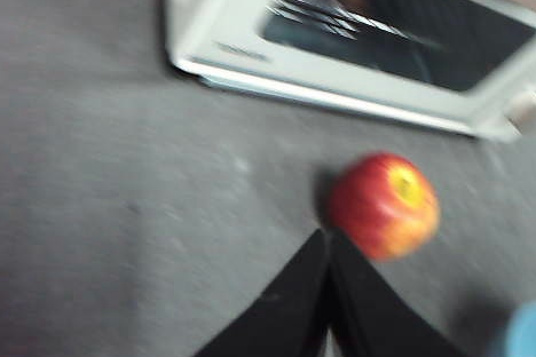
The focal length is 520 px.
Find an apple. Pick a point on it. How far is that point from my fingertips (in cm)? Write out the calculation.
Where the fingertips would meet: pixel (333, 242), depth ≈ 12.3 cm
Apple: pixel (383, 201), depth ≈ 35.2 cm
Ahead = object depth - fingertip depth = 35.2 - 12.3 = 22.9 cm
Right of the fingertips ≈ 3.5 cm
Down from the fingertips ≈ 2.8 cm
Distance = sqrt(ahead^2 + right^2 + down^2) = sqrt(22.9^2 + 3.5^2 + 2.8^2) = 23.3 cm
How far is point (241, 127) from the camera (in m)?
0.402
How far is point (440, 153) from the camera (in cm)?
52.9
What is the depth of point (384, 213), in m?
0.350
